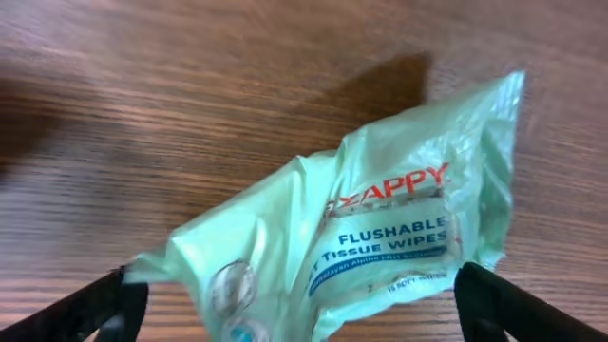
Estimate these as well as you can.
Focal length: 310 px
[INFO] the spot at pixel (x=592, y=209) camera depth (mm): 142
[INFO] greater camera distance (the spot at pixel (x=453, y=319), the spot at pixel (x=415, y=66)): spot at pixel (x=453, y=319)
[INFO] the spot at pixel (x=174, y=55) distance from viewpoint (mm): 93
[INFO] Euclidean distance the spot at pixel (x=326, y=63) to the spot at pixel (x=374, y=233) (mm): 56
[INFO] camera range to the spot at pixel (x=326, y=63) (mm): 101
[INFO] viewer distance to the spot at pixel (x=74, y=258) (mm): 111
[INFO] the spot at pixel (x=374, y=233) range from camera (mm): 91
